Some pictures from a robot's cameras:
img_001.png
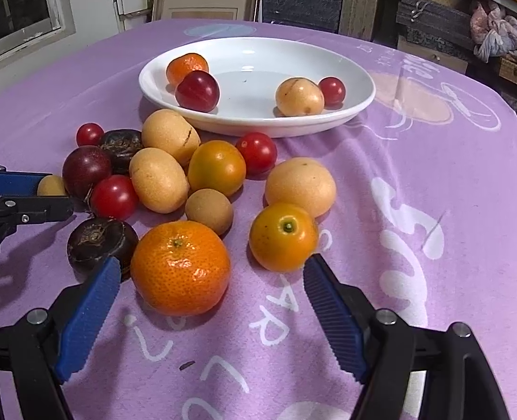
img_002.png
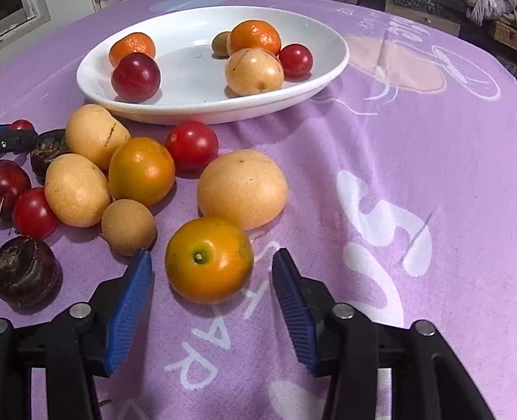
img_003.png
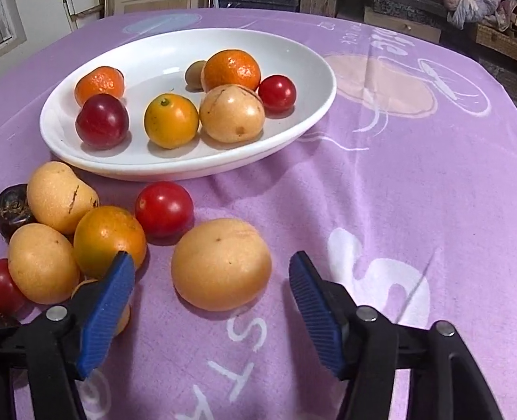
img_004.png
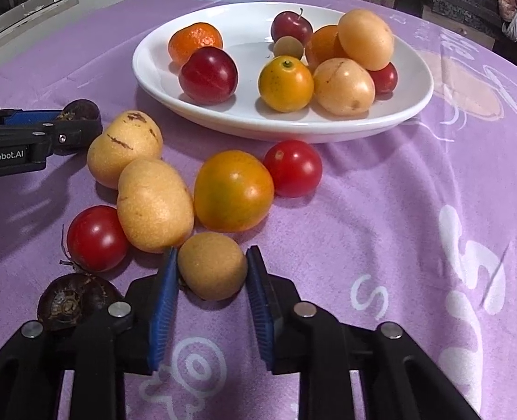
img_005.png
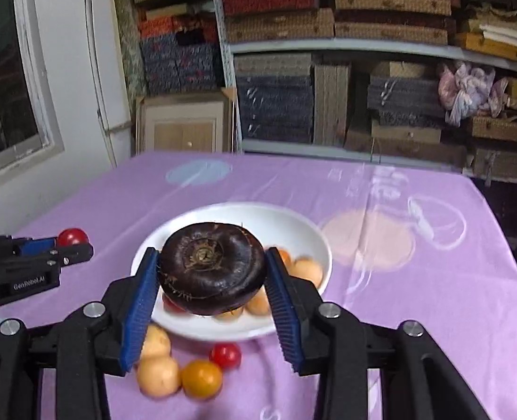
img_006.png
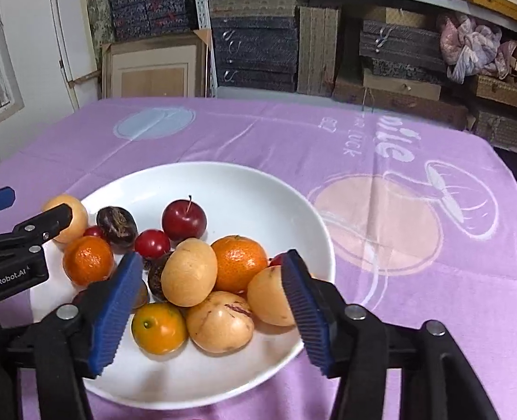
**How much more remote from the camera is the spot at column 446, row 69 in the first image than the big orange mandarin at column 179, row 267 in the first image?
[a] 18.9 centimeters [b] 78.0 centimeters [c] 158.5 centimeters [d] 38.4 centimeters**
d

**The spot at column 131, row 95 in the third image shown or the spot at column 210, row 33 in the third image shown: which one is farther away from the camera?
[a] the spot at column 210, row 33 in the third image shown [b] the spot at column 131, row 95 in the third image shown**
a

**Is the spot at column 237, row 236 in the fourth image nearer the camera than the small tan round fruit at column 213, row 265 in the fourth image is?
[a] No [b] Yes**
a

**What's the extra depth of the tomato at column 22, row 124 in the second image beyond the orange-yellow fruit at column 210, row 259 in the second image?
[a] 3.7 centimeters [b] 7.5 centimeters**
b

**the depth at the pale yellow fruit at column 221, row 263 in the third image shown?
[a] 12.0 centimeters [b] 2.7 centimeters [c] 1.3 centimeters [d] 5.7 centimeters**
a

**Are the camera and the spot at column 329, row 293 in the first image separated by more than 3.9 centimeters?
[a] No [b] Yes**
b

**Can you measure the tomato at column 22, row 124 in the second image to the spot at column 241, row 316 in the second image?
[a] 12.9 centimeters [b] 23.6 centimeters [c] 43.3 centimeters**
b

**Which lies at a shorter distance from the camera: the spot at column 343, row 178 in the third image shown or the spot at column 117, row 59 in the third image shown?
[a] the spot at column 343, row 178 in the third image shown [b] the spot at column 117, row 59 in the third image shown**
a

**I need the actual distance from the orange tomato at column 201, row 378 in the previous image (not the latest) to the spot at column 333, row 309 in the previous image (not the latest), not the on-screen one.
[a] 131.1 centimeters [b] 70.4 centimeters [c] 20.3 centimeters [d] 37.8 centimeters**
c

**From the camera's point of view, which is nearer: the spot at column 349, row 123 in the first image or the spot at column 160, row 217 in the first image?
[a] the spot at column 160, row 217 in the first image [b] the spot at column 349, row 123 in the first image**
a

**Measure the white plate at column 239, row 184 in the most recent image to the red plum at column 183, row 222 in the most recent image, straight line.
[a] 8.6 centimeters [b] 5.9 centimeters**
a

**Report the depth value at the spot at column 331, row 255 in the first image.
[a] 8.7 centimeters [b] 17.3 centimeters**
b

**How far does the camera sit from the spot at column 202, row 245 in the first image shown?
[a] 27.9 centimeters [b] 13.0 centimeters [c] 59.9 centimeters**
b

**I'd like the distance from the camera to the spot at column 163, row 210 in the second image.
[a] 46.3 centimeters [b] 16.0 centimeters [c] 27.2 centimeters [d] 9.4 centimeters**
b

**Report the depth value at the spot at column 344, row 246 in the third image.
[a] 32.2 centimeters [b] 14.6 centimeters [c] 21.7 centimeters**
b

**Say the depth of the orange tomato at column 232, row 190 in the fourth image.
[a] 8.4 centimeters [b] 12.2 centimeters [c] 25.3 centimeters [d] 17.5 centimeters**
b

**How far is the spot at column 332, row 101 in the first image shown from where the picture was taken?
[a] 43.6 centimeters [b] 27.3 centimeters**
b

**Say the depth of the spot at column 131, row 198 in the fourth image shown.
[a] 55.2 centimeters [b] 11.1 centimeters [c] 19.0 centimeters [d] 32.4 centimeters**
b

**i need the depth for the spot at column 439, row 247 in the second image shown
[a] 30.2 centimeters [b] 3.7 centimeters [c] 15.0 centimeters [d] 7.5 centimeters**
c

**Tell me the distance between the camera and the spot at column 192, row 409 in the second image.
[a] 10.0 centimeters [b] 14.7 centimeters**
a

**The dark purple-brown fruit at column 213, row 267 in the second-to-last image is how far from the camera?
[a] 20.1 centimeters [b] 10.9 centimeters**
b

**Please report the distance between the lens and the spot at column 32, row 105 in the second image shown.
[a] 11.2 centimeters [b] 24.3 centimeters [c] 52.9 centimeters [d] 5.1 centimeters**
b

